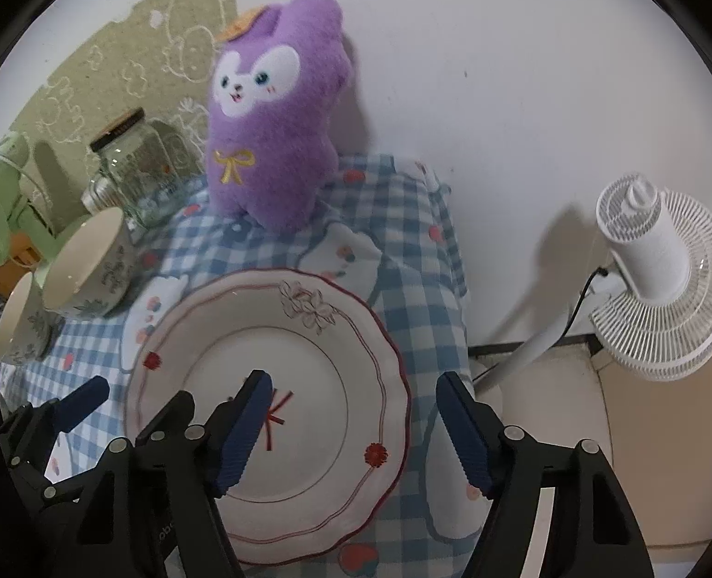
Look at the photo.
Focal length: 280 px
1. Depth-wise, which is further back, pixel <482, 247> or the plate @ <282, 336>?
pixel <482, 247>
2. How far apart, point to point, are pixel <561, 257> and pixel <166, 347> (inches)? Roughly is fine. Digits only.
25
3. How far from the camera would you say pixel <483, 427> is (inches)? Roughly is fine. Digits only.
3
